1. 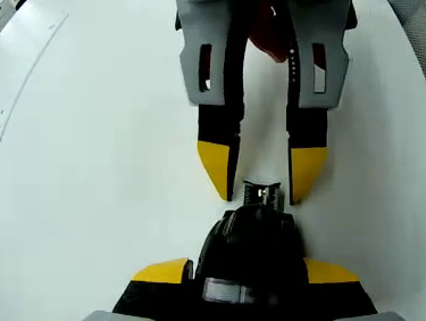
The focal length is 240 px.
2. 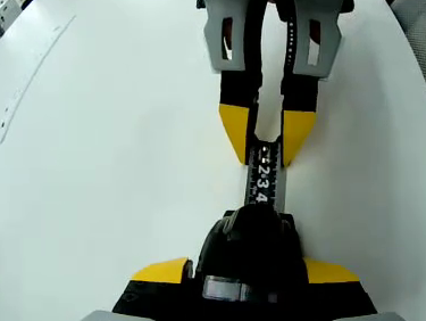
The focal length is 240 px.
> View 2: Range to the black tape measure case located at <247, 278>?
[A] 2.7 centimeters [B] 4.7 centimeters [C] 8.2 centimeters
C
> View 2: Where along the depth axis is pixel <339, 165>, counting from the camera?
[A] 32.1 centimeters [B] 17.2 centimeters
B
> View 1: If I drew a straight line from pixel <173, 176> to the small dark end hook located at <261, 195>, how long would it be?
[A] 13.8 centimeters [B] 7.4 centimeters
B
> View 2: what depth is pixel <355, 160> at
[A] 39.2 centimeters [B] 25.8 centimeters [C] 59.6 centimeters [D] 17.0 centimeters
D
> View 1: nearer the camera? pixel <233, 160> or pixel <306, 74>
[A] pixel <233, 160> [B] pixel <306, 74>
B
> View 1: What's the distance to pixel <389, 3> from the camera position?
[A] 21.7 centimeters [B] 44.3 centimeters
A
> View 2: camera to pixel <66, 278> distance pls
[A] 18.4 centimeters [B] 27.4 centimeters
A
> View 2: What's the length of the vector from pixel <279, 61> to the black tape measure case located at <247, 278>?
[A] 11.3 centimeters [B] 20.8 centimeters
B
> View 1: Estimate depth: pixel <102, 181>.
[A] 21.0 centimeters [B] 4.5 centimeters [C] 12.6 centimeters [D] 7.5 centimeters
A
